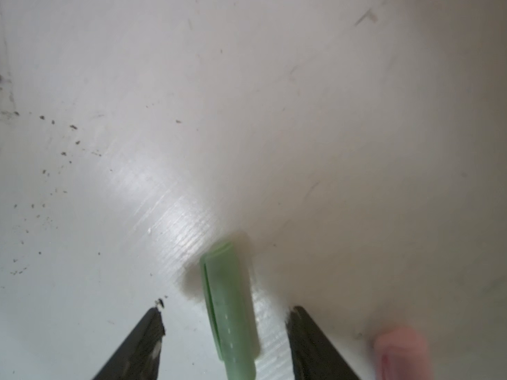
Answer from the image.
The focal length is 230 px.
Query: Which side of the green pen cap @ x=220, y=262, right or left in the camera view, faces away from the pink cap @ x=404, y=378? Answer in JSON.
Result: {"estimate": "left"}
Query: Would the pink cap @ x=404, y=378 be on the right or left hand side of a person looking over the camera's shoulder? Answer in JSON.
Result: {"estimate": "right"}
